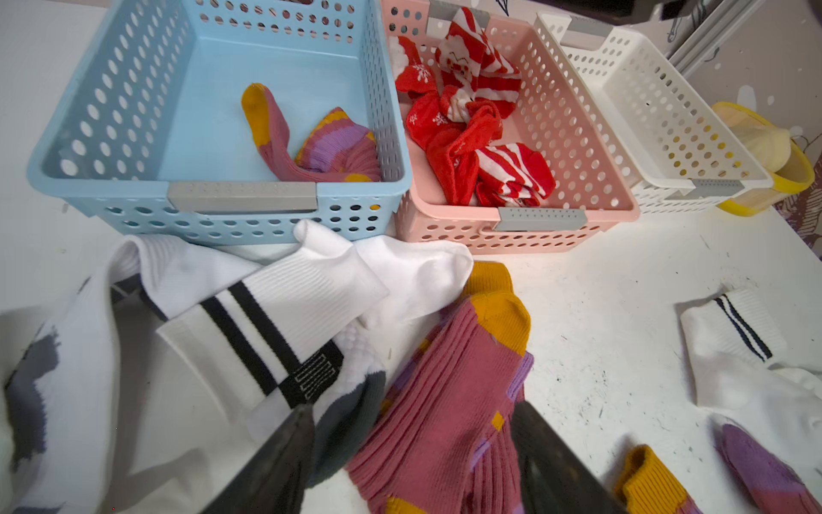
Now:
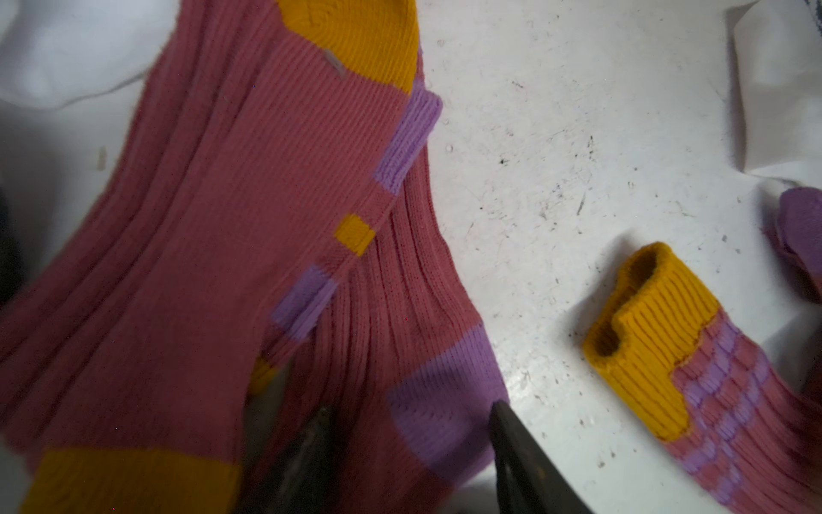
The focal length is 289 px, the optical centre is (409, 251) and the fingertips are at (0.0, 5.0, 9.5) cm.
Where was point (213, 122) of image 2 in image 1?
[451, 362]
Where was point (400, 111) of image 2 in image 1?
[518, 363]
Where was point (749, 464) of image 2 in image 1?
out of view
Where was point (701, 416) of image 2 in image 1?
out of view
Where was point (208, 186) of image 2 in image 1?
[447, 390]
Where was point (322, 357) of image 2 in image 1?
[479, 486]
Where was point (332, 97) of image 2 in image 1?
[492, 355]
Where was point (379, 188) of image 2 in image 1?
[507, 398]
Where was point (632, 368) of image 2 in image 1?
out of view
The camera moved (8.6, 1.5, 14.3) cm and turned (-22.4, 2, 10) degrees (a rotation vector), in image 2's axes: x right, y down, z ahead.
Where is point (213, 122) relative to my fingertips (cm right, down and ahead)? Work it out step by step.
Same point in image 1: (451, 362)
Lens distortion: small
With the camera's turn undone = (451, 362) rotated by (22.4, -2, -10) degrees = (446, 237)
Shift in x = 446 - 213 = 233 px
Pixels from centre = 446 - 409 = 37 px
Depth = (focal length * move right - pixels from centre * move ahead) / shift = (289 * 8.6 - 37 * 14.3) / 233 = (2485.4 - 529.1) / 233 = 1956.3 / 233 = 8.4 cm
Right of the camera ≈ -5.7 cm
Down from the camera ≈ -3.5 cm
Offset = (right, down, depth) - fingertips = (-5.7, -3.5, 8.4) - (0.0, 5.0, 9.5) = (-5.7, -8.5, -1.1) cm
Between the fingers? no
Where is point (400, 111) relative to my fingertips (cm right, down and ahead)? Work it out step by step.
Same point in image 1: (518, 363)
Lens distortion: small, but non-square pixels can throw off triangulation
Depth by eye ≈ 9.7 cm
Right of the camera ≈ -0.3 cm
Down from the camera ≈ -4.4 cm
Offset = (right, down, depth) - fingertips = (-0.3, -4.4, 9.7) - (0.0, 5.0, 9.5) = (-0.3, -9.4, 0.2) cm
Between the fingers? no
